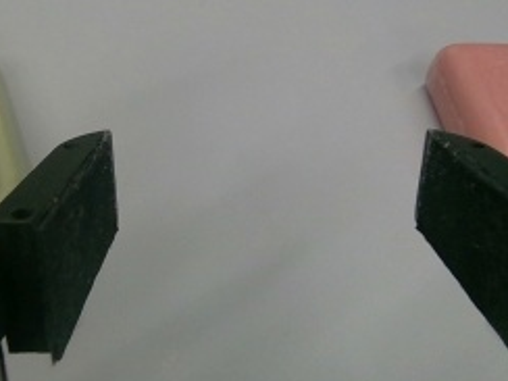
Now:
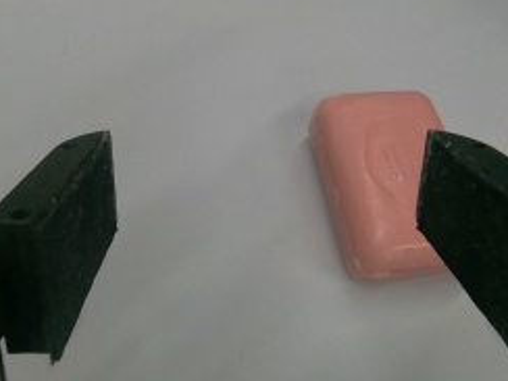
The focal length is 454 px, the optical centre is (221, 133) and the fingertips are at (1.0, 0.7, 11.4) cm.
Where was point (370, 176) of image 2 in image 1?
[495, 106]
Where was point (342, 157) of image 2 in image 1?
[467, 91]
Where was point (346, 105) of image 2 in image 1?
[468, 51]
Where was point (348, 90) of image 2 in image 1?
[468, 40]
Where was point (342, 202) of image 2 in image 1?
[468, 129]
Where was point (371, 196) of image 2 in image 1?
[498, 121]
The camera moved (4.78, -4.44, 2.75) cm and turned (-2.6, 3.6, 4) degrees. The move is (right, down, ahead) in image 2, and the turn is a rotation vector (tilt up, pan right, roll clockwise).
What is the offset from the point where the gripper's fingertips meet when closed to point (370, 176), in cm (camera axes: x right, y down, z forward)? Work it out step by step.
In image 1: (495, 106)
Lens distortion: small
Corrected for the turn = (495, 106) rotated by (2.6, -3.6, -4) degrees = (455, 69)
Shift in y = 69 - 176 = -107 px
Pixels from centre = 69 - 133 = -64 px
Depth = (focal length * move down - pixels from centre * move ahead) / shift = (454 * (-4.44) - (-64) * 2.75) / (-107) = (-2015.76 - (-176)) / (-107) = -1839.76 / (-107) = 17.2 cm
Right of the camera = (x - centre x) * depth / focal length = (370 - 221) * 17.2 / 454 = 5.6 cm
Down from the camera = (y - centre y) * depth / focal length = (176 - 133) * 17.2 / 454 = 1.6 cm
From the fingertips = (right, down, depth) - fingertips = (5.6, 1.6, 17.2) - (1.0, 0.7, 11.4) = (4.6, 0.9, 5.8) cm
Between the fingers? no
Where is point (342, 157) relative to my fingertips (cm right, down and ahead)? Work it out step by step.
In image 1: (467, 91)
Lens distortion: small
Corrected for the turn = (467, 91) rotated by (2.6, -3.6, -4) degrees = (429, 56)
Shift in y = 56 - 157 = -101 px
Pixels from centre = 56 - 133 = -77 px
Depth = (focal length * move down - pixels from centre * move ahead) / shift = (454 * (-4.44) - (-77) * 2.75) / (-101) = (-2015.76 - (-211.75)) / (-101) = -1804.01 / (-101) = 17.9 cm
Right of the camera = (x - centre x) * depth / focal length = (342 - 221) * 17.9 / 454 = 4.8 cm
Down from the camera = (y - centre y) * depth / focal length = (157 - 133) * 17.9 / 454 = 0.9 cm
From the fingertips = (right, down, depth) - fingertips = (4.8, 0.9, 17.9) - (1.0, 0.7, 11.4) = (3.8, 0.2, 6.5) cm
Between the fingers? no
